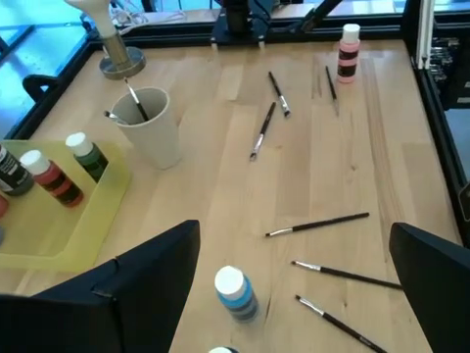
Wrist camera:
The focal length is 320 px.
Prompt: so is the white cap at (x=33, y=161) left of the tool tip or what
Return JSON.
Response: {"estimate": true}

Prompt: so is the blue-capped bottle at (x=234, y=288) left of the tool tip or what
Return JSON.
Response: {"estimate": true}

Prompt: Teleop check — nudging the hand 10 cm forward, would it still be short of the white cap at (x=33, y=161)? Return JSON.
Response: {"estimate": true}

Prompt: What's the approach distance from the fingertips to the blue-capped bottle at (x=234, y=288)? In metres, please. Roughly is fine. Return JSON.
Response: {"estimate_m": 0.14}

